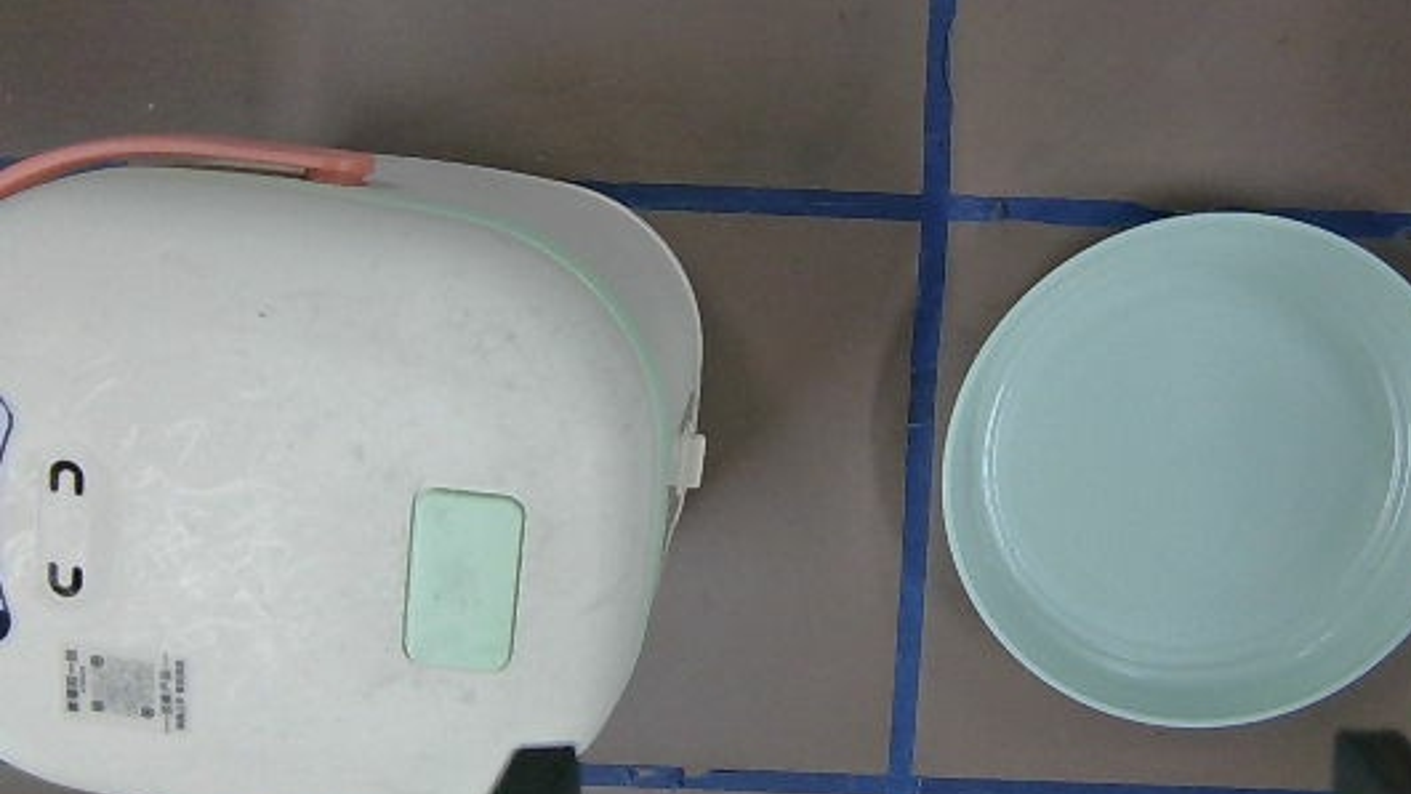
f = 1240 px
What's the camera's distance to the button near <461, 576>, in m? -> About 0.299 meters.
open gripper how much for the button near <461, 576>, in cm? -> Approximately 2.7 centimeters.
